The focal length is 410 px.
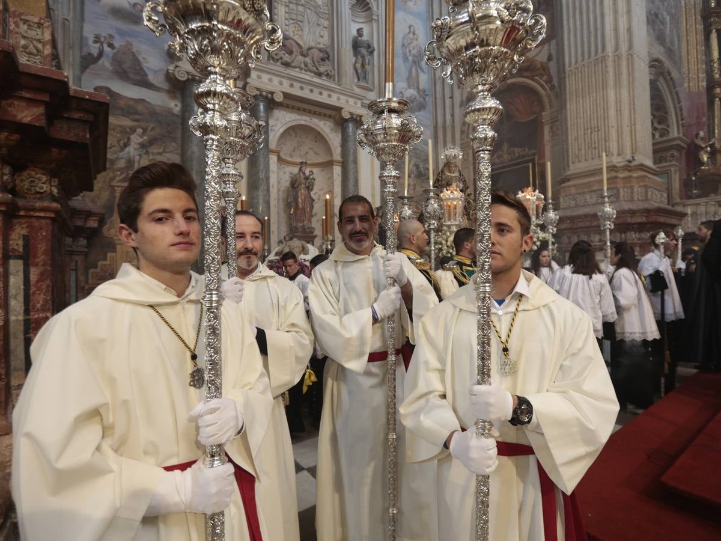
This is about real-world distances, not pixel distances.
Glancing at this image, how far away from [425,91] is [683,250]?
35.1 feet

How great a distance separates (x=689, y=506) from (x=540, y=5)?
54.3 feet

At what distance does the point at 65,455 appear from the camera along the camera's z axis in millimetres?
1176

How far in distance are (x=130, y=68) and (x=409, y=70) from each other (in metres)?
9.89

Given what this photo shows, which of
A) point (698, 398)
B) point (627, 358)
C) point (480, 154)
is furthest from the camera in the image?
point (627, 358)

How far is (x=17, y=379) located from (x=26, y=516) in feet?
5.51

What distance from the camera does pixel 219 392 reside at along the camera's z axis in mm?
1379

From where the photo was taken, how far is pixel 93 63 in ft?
31.3

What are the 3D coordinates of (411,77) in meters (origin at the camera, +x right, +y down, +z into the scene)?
(1.97, -7.44, 15.93)

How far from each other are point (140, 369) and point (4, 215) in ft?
5.47

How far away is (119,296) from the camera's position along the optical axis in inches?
56.9

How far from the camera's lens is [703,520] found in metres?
2.47

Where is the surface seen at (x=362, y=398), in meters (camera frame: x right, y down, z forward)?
(0.02, 0.80, 2.59)

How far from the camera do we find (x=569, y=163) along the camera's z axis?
12.4 meters

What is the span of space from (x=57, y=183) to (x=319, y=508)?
2.71 metres

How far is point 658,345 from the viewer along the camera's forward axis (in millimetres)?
5764

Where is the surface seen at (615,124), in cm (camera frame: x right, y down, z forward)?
(722, -414, 1156)

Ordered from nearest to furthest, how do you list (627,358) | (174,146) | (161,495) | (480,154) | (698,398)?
(161,495)
(480,154)
(698,398)
(627,358)
(174,146)

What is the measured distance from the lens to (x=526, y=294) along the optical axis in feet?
5.88

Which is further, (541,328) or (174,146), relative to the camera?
(174,146)

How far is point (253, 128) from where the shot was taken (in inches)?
99.0

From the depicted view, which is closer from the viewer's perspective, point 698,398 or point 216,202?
point 216,202

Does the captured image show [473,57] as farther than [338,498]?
No
